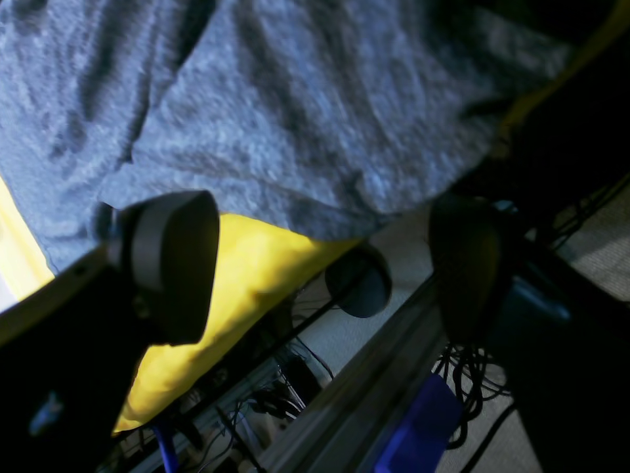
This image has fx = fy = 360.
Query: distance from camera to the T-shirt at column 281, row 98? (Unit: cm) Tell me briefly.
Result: Approximately 11.4 centimetres.
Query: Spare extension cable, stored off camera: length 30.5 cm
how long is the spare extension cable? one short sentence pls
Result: The spare extension cable is 30.5 cm long.
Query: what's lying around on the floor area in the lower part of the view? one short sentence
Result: There are tangled dark cables on the floor.
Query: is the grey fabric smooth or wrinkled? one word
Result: Wrinkled
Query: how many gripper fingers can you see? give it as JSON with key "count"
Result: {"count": 2}
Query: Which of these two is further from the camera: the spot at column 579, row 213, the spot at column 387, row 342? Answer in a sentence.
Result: The spot at column 579, row 213 is further.
